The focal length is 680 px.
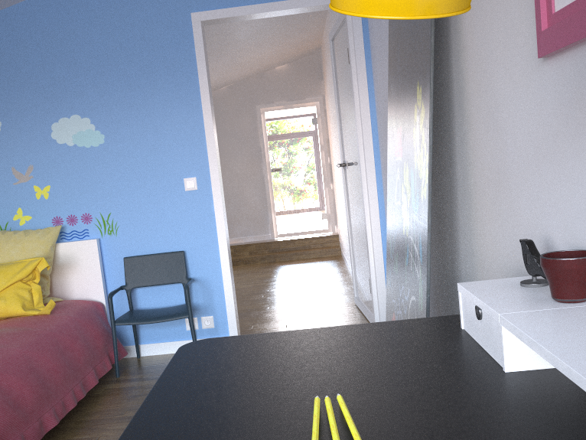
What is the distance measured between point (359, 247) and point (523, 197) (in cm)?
324

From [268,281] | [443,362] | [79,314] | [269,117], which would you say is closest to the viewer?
[443,362]

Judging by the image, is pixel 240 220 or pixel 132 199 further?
pixel 240 220

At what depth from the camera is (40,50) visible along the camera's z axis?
4.24 m

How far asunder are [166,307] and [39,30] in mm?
1923

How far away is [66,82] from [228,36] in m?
3.31

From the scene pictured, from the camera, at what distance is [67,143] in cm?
429

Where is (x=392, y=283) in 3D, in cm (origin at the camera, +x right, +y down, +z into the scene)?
(41, 26, 283)

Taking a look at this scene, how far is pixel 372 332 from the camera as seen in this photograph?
4.81 feet

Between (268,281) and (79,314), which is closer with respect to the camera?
(79,314)

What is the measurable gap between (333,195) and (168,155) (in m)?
6.68

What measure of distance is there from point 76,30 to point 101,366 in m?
2.09

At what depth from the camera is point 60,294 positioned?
4281mm

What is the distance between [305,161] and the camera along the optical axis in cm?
1083

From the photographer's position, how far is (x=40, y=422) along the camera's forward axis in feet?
9.36

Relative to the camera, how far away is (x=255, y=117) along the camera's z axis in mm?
10731

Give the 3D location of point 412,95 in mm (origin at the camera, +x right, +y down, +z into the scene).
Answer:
(402, -419, 2333)

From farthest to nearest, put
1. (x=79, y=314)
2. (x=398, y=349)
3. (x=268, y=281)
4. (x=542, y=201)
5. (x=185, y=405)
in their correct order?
(x=268, y=281) > (x=79, y=314) > (x=542, y=201) > (x=398, y=349) > (x=185, y=405)

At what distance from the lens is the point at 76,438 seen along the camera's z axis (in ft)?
9.93

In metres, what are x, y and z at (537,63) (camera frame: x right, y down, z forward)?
(0.50, -0.32, 1.43)

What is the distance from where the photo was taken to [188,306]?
3936 millimetres

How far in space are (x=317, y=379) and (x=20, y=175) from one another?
365 cm

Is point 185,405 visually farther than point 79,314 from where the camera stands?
No
